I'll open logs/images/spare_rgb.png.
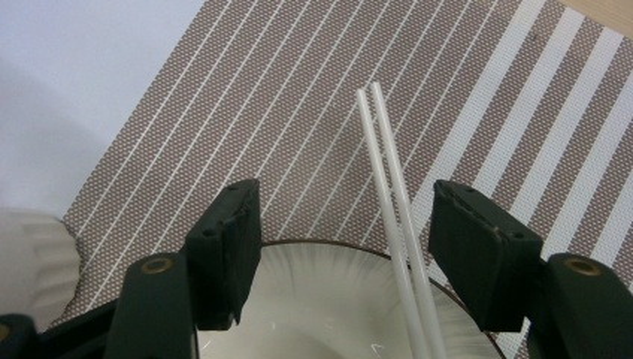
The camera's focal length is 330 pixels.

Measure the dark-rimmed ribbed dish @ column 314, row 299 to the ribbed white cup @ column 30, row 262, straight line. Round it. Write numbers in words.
Twelve centimetres.
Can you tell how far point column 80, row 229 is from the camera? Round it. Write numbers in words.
Seventeen centimetres.
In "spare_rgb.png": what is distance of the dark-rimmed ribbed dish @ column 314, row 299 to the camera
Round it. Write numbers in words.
Sixteen centimetres.
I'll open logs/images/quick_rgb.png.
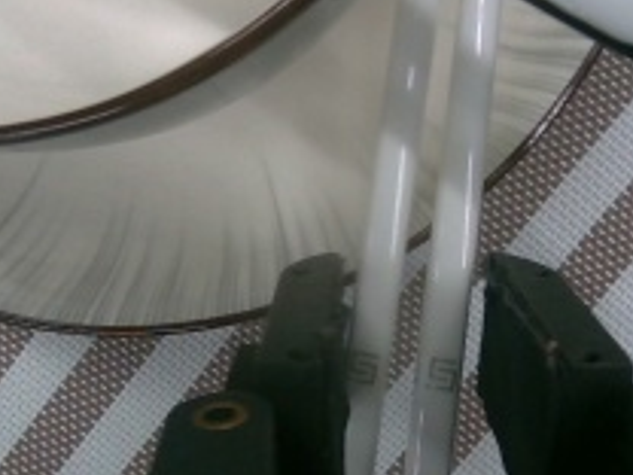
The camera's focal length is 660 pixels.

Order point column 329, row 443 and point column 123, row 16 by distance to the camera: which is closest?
Point column 329, row 443.
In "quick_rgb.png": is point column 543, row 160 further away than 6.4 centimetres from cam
Yes.
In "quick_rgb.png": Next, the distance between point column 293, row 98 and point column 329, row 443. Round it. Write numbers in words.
Eight centimetres.
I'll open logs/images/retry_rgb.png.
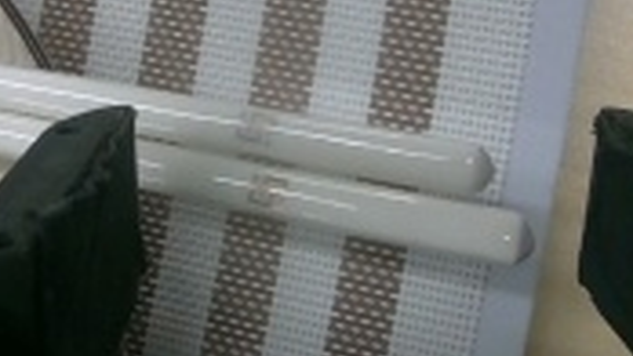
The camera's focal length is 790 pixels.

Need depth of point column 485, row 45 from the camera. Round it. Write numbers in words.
Fifteen centimetres.
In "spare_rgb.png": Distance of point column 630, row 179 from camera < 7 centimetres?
No.
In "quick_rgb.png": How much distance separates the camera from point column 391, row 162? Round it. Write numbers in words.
Nine centimetres.
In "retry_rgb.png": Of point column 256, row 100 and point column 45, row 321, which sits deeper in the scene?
Point column 256, row 100.
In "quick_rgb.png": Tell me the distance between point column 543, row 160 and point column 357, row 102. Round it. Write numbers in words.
Four centimetres.
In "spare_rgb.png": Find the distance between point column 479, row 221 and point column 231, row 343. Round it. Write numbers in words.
Thirteen centimetres.
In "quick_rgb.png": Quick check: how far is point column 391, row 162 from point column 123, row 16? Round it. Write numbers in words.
Seven centimetres.
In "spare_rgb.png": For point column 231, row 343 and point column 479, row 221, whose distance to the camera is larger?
Point column 231, row 343.
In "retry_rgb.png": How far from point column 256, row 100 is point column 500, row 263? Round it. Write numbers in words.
Five centimetres.
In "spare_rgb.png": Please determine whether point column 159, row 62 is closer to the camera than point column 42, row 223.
No.
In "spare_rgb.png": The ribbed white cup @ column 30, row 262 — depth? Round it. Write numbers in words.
Thirteen centimetres.
